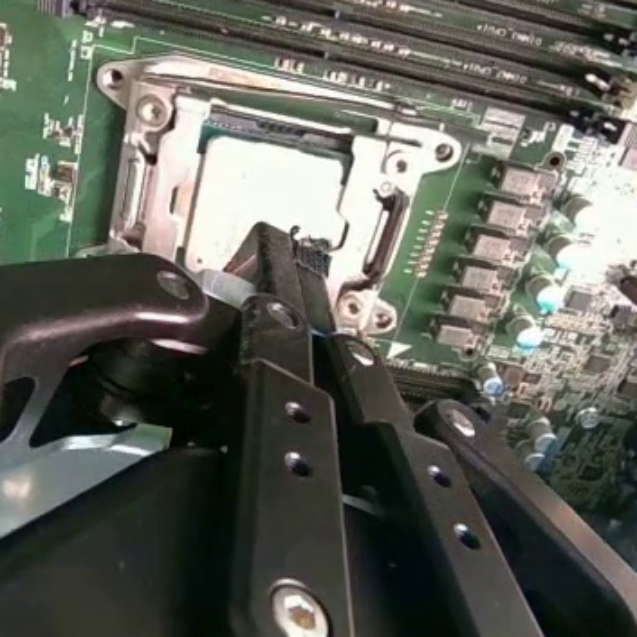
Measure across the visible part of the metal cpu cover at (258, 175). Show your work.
True size ≈ 8.4 cm
Edge pixels: (124, 126), (402, 228)
Size in pixels = √((402 - 124)² + (228 - 126)²) = 296 px
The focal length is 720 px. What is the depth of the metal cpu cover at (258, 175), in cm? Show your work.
Distance = focal length · true size / size in pixels = 720 · 8.4 / 296 = 20.4 cm
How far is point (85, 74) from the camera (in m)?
0.194
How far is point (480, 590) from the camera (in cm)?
7.5
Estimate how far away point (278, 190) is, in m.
0.201
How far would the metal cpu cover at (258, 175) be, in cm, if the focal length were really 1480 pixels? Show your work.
Distance = focal length · true size / size in pixels = 1480 · 8.4 / 296 = 42.0 cm
